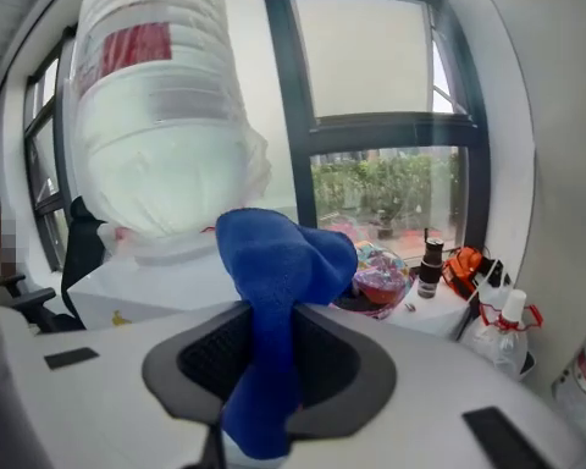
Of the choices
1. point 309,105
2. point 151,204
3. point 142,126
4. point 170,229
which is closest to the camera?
point 142,126

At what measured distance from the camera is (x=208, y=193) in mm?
194

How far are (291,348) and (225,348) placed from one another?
0.041m

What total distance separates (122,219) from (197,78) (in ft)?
0.602

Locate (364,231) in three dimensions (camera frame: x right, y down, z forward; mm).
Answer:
(406, -13, 1025)

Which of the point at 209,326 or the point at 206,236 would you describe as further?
the point at 206,236

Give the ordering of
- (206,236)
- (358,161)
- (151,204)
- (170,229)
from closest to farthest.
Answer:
(151,204) < (170,229) < (206,236) < (358,161)

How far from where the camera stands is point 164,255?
193 mm

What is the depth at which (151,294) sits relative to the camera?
0.148 m

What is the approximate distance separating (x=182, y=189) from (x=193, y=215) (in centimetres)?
3.8

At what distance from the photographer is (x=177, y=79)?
127 millimetres

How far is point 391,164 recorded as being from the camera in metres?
0.838

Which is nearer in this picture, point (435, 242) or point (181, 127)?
point (181, 127)

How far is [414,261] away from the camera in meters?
0.913

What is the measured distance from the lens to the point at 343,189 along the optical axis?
0.887 m

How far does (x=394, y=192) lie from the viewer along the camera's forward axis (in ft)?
2.996

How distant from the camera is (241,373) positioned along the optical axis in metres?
0.093

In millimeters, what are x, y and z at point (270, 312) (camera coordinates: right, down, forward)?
(-12, 44, 101)

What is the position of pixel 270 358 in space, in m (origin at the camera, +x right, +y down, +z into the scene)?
(-0.012, 0.074, 0.100)

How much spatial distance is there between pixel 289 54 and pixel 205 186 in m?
0.736

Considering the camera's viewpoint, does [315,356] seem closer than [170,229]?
Yes

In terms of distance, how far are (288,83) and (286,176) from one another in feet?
1.231

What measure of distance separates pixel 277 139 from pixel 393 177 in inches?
24.38
